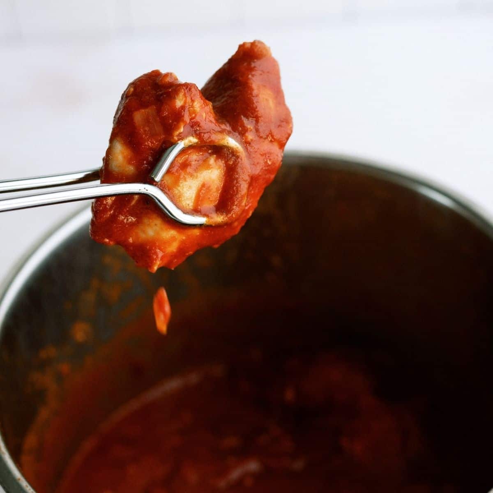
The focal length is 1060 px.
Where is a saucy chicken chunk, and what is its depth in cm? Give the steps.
Position in the image: (207, 163)
Opposite edges: (122, 246), (272, 56)
Apparent span = sqrt((272 - 122)**2 + (246 - 56)**2) = 242 px
Physical span ~ 9.3 cm
Distance from the camera = focal length * physical span / apparent span = 1060 * 9.3 / 242 = 40.7 cm
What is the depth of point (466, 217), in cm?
51.2
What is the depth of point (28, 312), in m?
0.493
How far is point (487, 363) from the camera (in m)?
0.527
